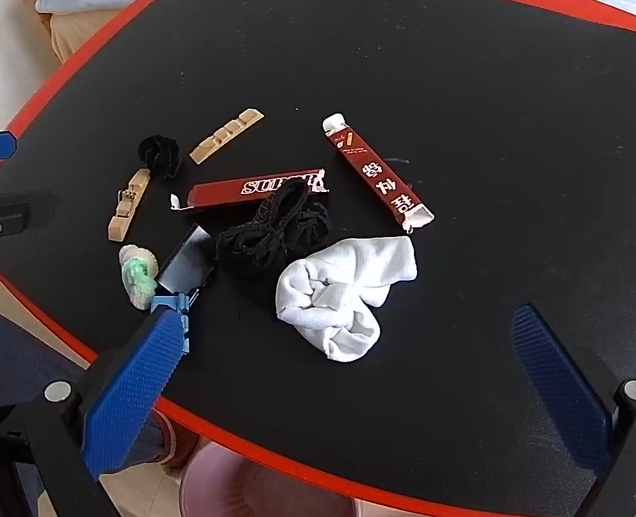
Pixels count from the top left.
How far does the camera sit from the spot at (235, 221)? Roughly is fine. Answer in a sentence.
Relative to the camera, the spot at (235, 221) sits at a depth of 23 centimeters.

Estimate how far the spot at (370, 196) lies from the spot at (504, 471) in the physical scene. Roughly is fine. Reply in plain English.
Straight-line distance, the spot at (504, 471) to the spot at (370, 196): 17 centimeters.

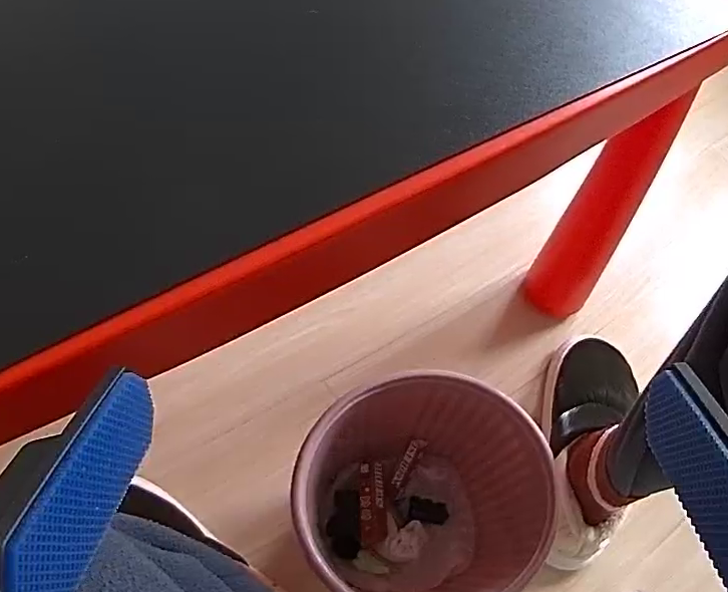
How far does the camera sit from the spot at (669, 114)? Roughly is fine. Answer in a sentence.
Relative to the camera, the spot at (669, 114) sits at a depth of 47 centimeters.

Estimate how far the spot at (669, 114) lies from the spot at (271, 16) in the physical scene. Roughly is fine. Reply in plain English.
Straight-line distance, the spot at (271, 16) to the spot at (669, 114): 35 centimeters.

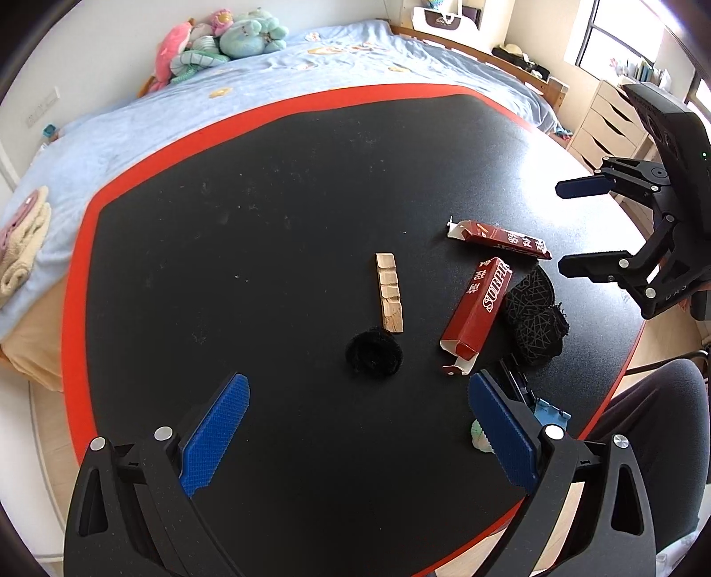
How far does the camera sit from the spot at (144, 178)? Roughly is fine. Answer in a sentence.
Relative to the camera, the spot at (144, 178) sits at a depth of 24 centimeters.

Estimate how far the spot at (417, 405) lies from the spot at (549, 379) in the physical scene. Roughly is fine. Reply in plain English.
Straight-line distance, the spot at (549, 379) to the spot at (417, 405): 10 centimeters.

